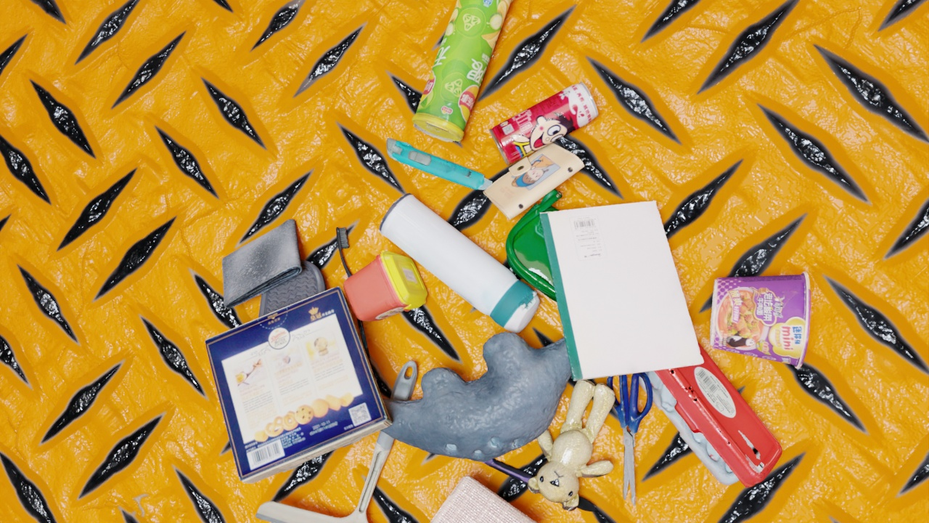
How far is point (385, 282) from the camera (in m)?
0.819
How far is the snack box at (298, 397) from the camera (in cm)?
80.3
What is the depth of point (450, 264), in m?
0.818
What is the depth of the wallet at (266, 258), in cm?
90.6
